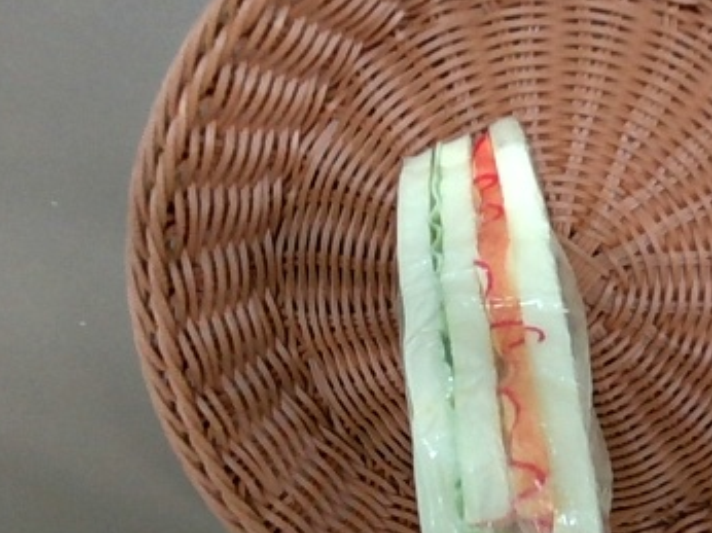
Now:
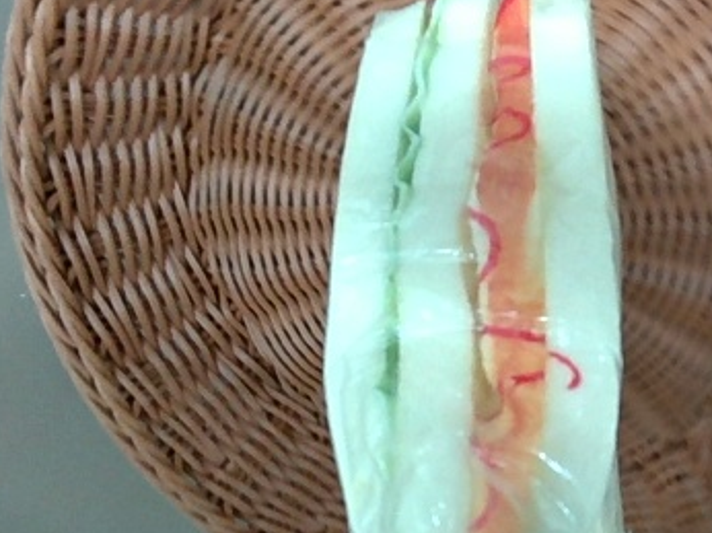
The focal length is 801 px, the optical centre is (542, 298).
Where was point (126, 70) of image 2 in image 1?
[253, 123]
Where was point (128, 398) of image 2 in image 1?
[204, 423]
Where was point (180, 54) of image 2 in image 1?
[297, 114]
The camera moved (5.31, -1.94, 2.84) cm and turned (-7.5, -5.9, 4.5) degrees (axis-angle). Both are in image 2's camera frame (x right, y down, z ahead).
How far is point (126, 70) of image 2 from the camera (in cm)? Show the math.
In image 1: (253, 123)
Lens distortion: small
With the camera's turn undone = (253, 123) rotated by (7.5, 5.9, -4.5) degrees = (318, 37)
Disparity in x = 318 − 126 = 192 px
Pixels from centre = 318 − 542 = -224 px
Depth = (focal length × move right − pixels from centre × move ahead) ÷ disparity = (801 × 5.31 − (-224) × 2.84) ÷ 192 = (4253.31 − (-636.16)) ÷ 192 = 4889.47 ÷ 192 = 25.5 cm
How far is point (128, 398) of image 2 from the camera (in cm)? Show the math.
In image 1: (204, 423)
Lens distortion: small
With the camera's turn undone = (204, 423) rotated by (7.5, 5.9, -4.5) degrees = (307, 336)
Disparity in x = 307 − 128 = 179 px
Pixels from centre = 307 − 542 = -235 px
Depth = (focal length × move right − pixels from centre × move ahead) ÷ disparity = (801 × 5.31 − (-235) × 2.84) ÷ 179 = (4253.31 − (-667.4)) ÷ 179 = 4920.71 ÷ 179 = 27.5 cm
